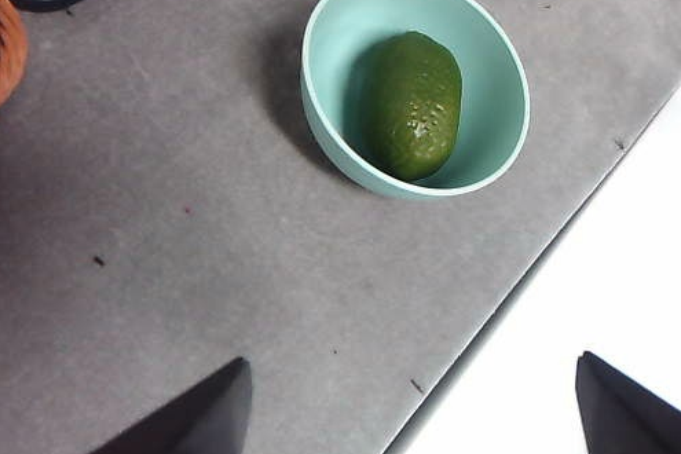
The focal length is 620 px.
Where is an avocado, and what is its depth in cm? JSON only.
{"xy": [412, 103], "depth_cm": 30.4}
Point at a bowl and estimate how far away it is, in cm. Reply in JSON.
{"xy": [326, 57], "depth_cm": 32.6}
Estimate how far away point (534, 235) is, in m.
0.373
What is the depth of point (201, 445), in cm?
9.8
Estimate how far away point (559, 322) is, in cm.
36.2
